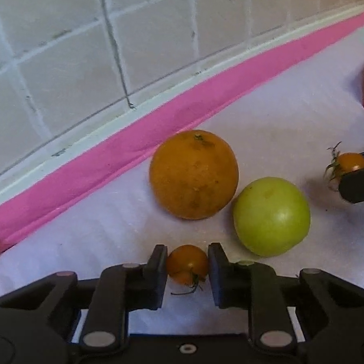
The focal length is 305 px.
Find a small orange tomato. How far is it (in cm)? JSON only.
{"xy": [186, 264], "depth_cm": 14.2}
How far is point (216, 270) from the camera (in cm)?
11.7
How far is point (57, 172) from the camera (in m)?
0.219
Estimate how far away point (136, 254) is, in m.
0.190
